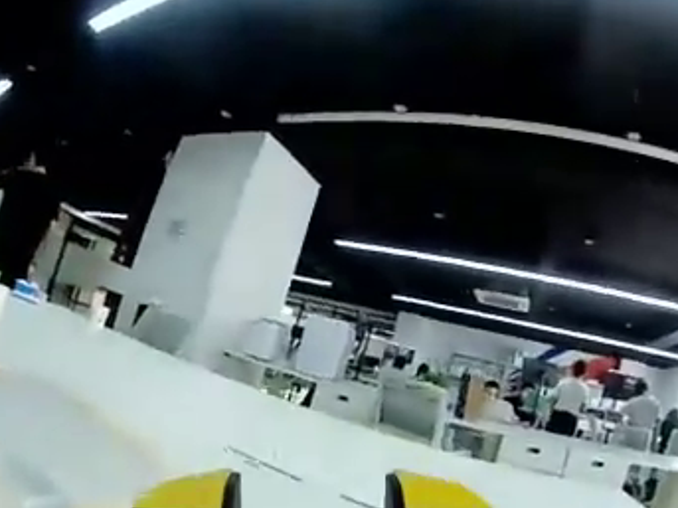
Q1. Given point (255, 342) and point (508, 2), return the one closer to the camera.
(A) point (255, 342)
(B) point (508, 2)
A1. B

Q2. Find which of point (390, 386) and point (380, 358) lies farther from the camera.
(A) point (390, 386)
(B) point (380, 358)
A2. B

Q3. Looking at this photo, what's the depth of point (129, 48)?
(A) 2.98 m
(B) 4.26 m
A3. A

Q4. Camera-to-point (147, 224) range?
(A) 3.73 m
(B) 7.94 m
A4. A

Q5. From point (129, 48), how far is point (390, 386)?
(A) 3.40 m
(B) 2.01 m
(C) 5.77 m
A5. A

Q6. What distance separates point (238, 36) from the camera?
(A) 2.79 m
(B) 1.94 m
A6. A

